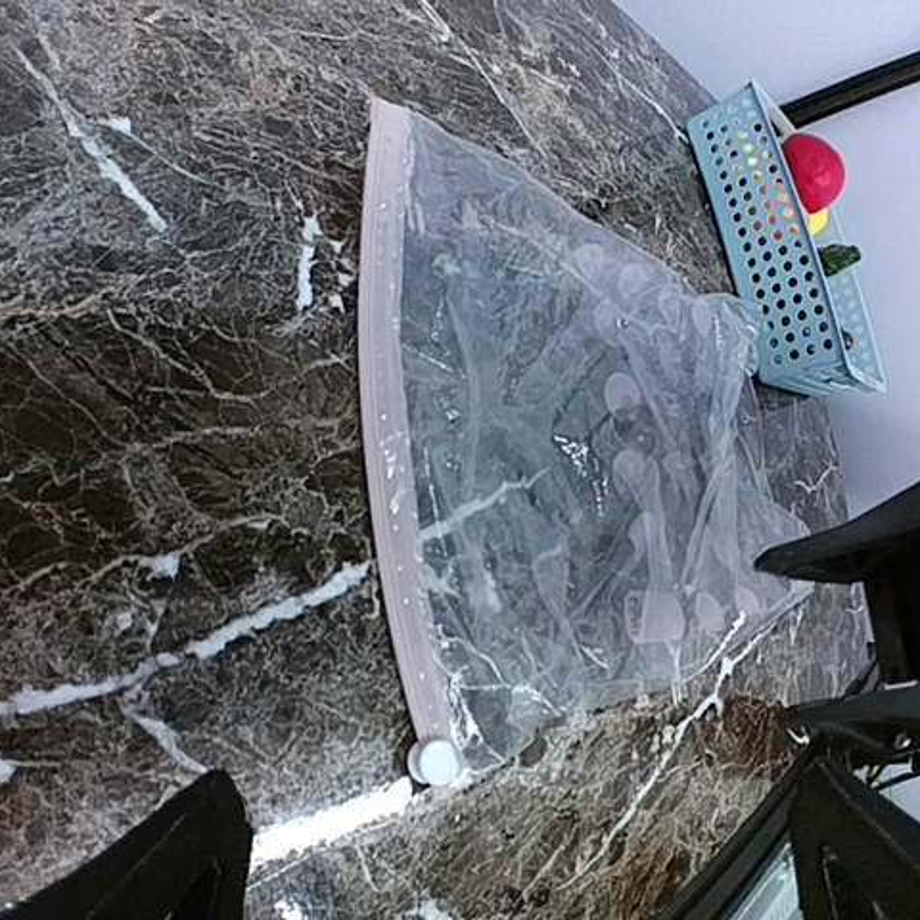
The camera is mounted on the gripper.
How far to the side of the end effector does the small white slider seen at column 430, row 761 lie, in cm?
Taken left-right from the claw, the small white slider seen at column 430, row 761 is located 2.8cm to the left.
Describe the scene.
A clear plastic bag with a pale pink zip strip and a white slider lies on a dark, marble-look surface. Behind it, a light blue basket holding red, yellow and green items stands near a pale wall. Black gripper parts show at the edges of the view.
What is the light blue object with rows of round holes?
A plastic basket
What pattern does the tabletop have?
It has a dark brown and grey marbled pattern with white veins.
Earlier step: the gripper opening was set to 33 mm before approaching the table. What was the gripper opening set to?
33 mm
Suppose you drive the end effector forward by 10cm. Would you still come up short of the small white slider seen at column 430, row 761? (yes/no)
No.
How far ahead of your fingertips is the zip-top bag seen at column 583, row 441, counting only the way the gripper faces, in cm?
The remaining forward travel before the fingers are even with the zip-top bag seen at column 583, row 441 is 22.9cm.
